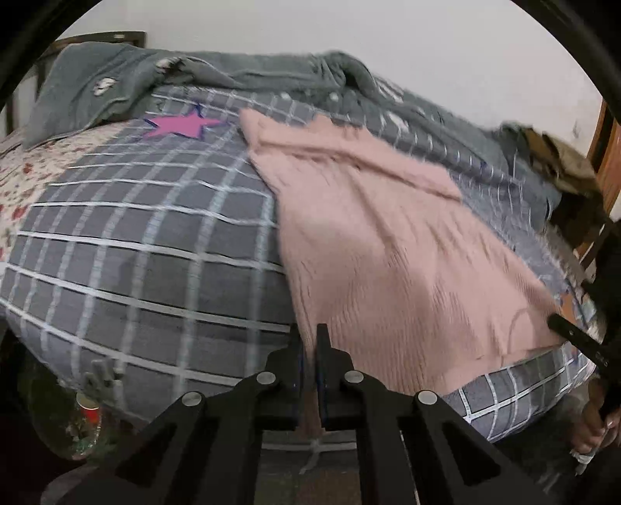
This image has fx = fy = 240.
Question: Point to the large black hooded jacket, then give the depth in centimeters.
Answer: no large black hooded jacket in view

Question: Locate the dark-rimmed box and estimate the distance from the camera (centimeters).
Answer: no dark-rimmed box visible

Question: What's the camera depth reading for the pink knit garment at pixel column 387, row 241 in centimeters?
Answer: 18.6cm

